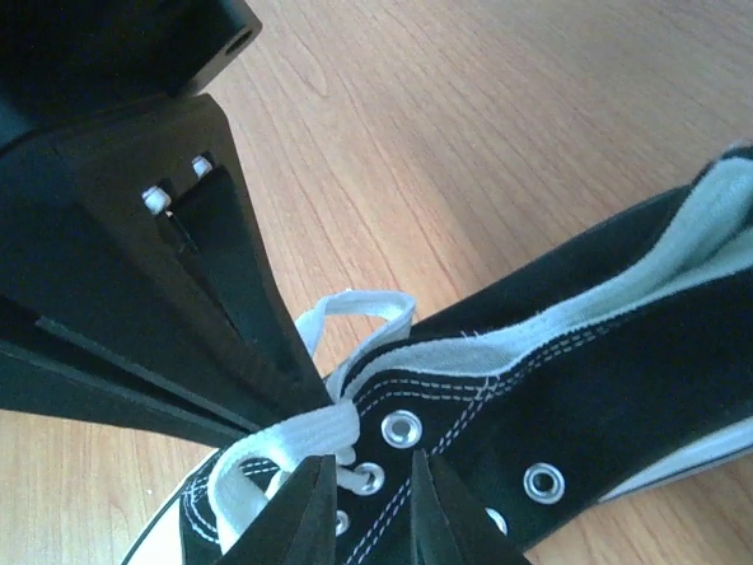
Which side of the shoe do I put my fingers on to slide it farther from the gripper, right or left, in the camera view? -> left
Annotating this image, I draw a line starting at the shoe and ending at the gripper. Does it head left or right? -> left
